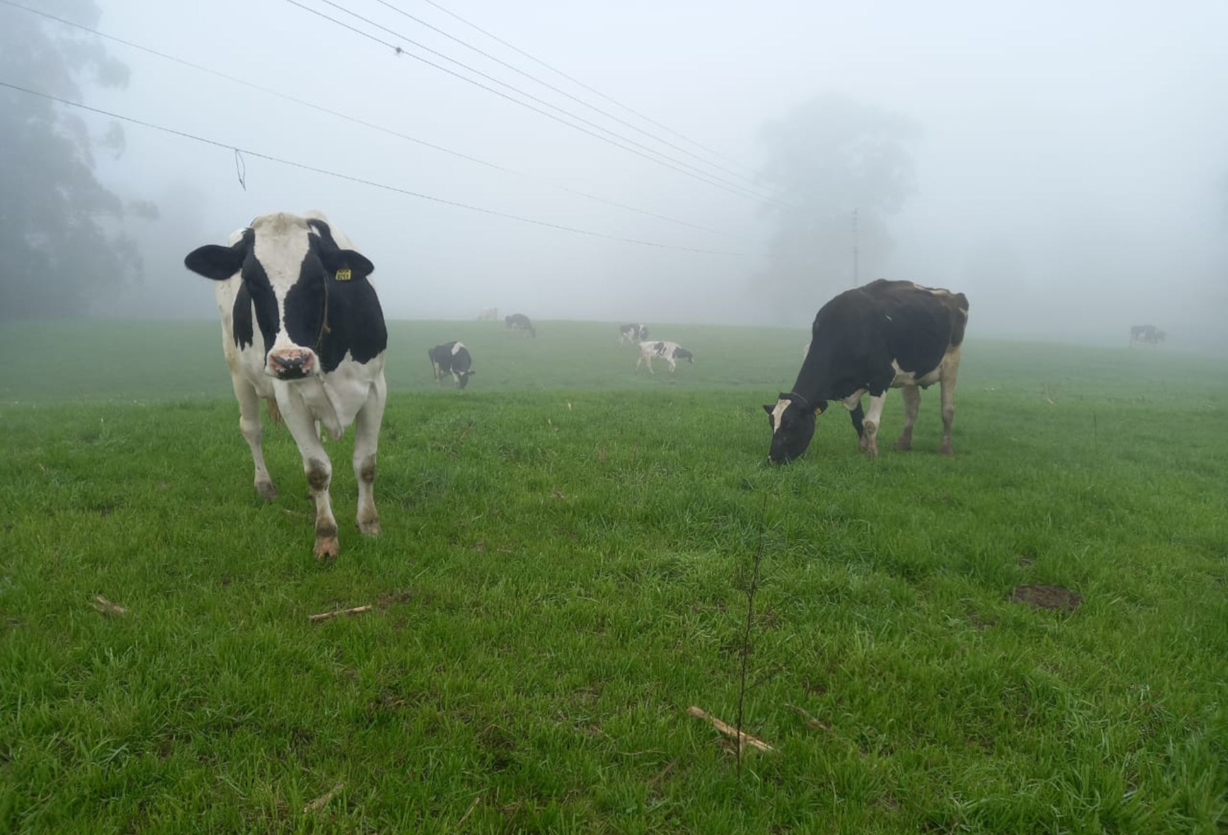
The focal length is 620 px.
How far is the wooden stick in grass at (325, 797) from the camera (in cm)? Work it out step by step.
Opposite edges: (304, 813), (344, 786)
Real size ≈ 19.7 cm
Apparent size = √((344 - 304)² + (813 - 786)²) = 48 px
Depth = focal length × real size / apparent size = 620 × 19.7 / 48 = 254.5 cm
